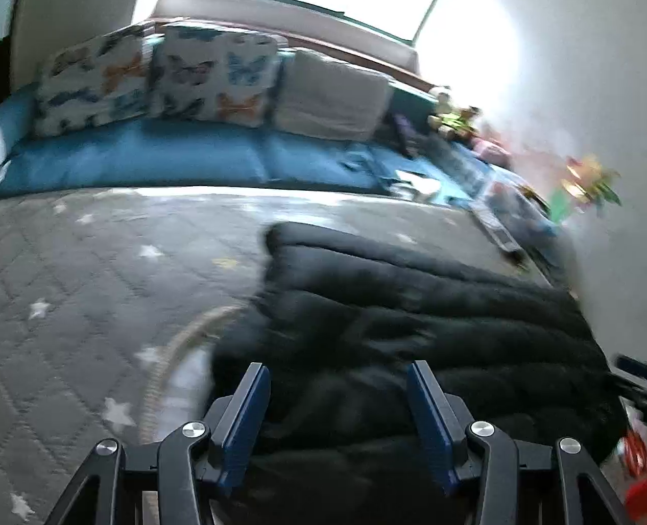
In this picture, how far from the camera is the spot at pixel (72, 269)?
0.318 m
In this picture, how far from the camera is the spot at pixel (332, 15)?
2.314 m
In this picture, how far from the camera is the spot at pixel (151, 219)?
0.433 m
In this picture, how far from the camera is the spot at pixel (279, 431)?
0.179 m
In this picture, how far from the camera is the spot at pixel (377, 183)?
1.618 m
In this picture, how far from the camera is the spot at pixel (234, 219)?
0.494 m
